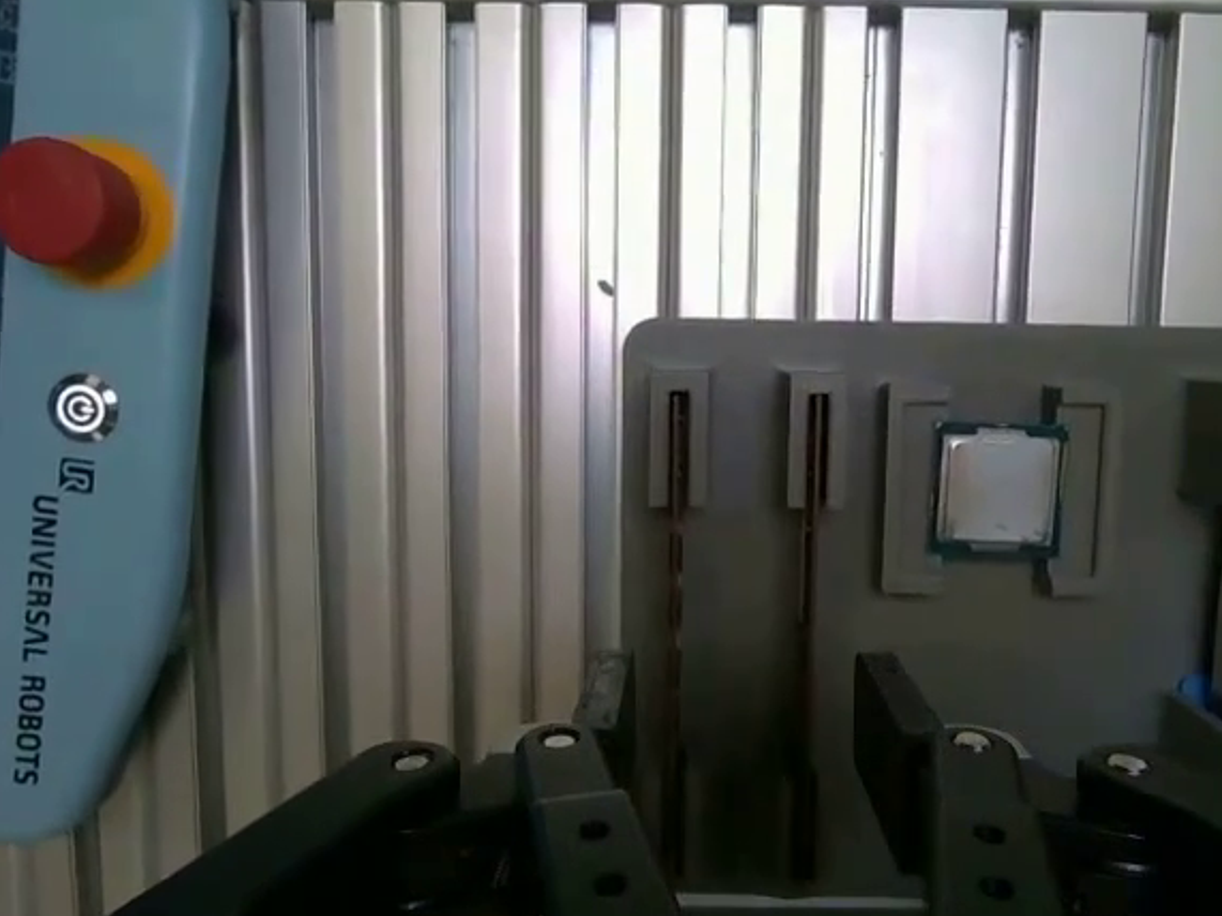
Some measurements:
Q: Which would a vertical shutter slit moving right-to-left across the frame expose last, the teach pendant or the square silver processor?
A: The teach pendant.
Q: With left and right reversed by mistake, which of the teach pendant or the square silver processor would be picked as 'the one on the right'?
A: The teach pendant.
